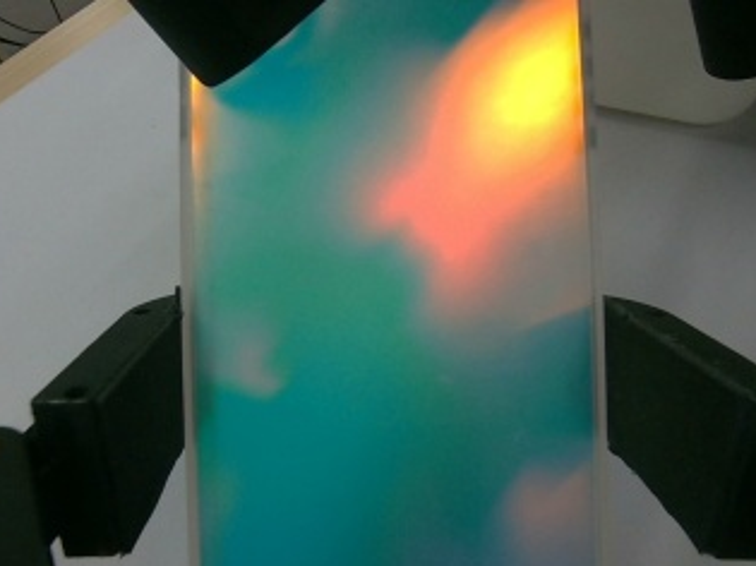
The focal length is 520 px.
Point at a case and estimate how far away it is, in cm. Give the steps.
Position in the image: (380, 360)
Edge pixels: (190, 287), (591, 287)
Apparent size = 591 - 190 = 401 px
Actual size ~ 6.3 cm
Distance from the camera = focal length * actual size / apparent size = 520 * 6.3 / 401 = 8.2 cm
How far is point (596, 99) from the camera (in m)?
0.25
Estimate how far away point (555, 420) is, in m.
0.08
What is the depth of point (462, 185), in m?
0.08
